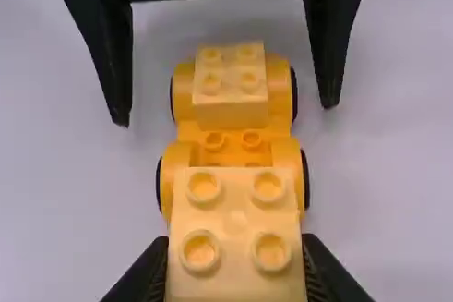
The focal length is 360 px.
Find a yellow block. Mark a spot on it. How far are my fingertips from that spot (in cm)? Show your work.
Where the fingertips would meet: at (238, 256), depth ≈ 9.5 cm
Yellow block: at (236, 275), depth ≈ 8.1 cm
Forward = object depth - fingertip depth = 8.1 - 9.5 = -1.4 cm
Right of the fingertips ≈ -0.1 cm
Down from the fingertips ≈ -0.1 cm
Distance = sqrt(forward^2 + right^2 + down^2) = sqrt((-1.4)^2 + (-0.1)^2 + (-0.1)^2) = 1.4 cm
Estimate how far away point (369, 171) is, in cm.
17.0
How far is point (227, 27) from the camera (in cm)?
23.6
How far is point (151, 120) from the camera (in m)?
0.196
